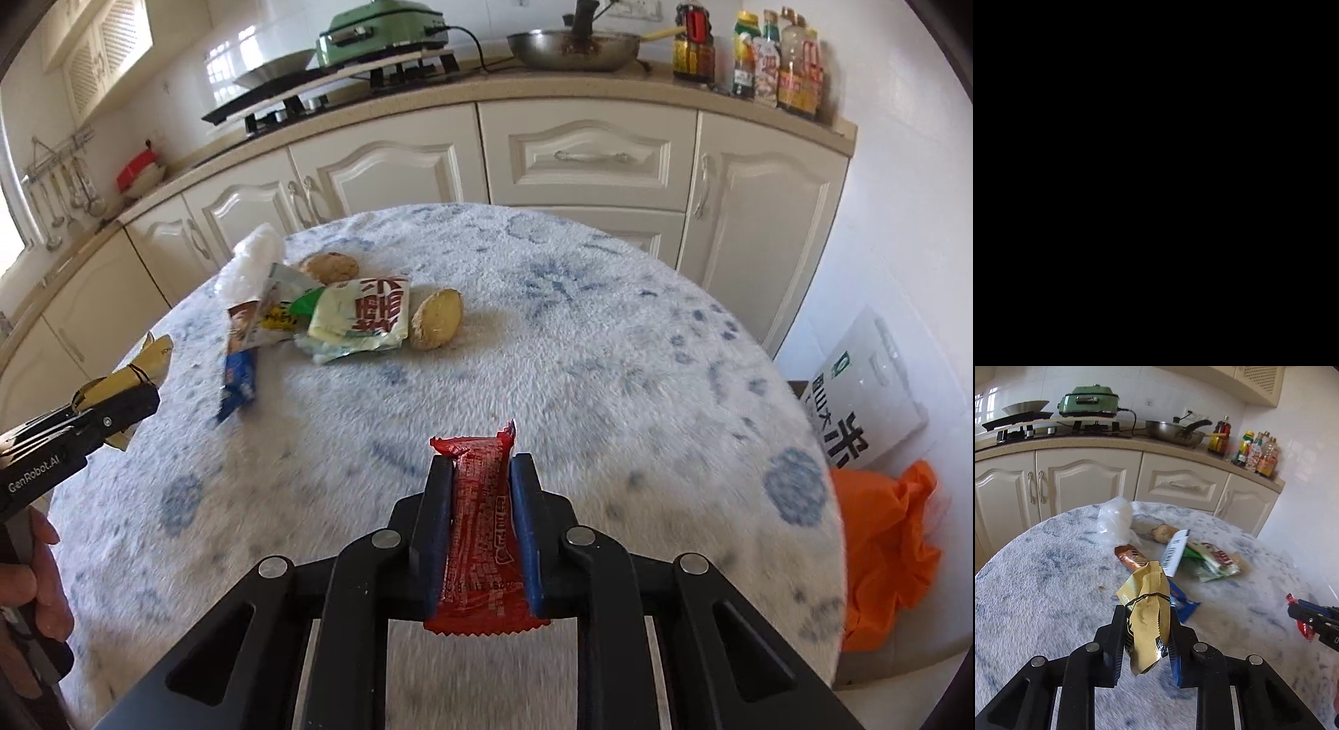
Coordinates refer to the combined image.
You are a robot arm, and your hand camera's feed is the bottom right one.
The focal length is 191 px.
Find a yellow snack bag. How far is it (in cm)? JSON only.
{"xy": [1148, 619], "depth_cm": 9.6}
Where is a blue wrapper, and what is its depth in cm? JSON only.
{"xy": [1182, 602], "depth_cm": 18.9}
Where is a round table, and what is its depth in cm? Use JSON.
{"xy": [1024, 595], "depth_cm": 16.6}
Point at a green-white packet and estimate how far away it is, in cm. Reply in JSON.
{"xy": [1212, 563], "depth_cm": 23.0}
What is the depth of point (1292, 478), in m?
0.714
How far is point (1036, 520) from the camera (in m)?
0.701
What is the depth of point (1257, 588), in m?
0.239
